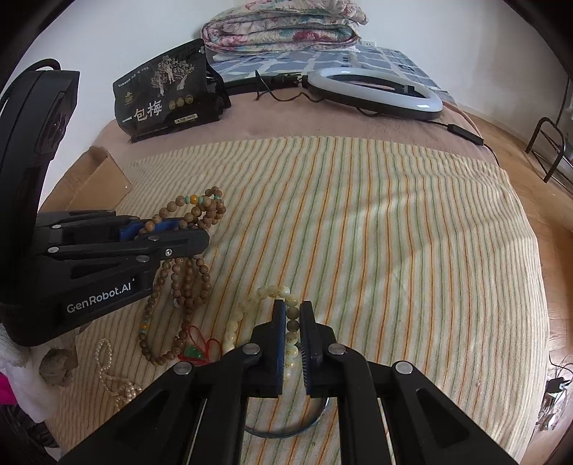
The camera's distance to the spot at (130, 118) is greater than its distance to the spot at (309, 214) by 5 inches.
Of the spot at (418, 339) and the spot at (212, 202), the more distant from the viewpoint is the spot at (212, 202).
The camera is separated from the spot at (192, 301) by 6 inches.
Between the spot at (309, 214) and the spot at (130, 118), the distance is 16 inches.
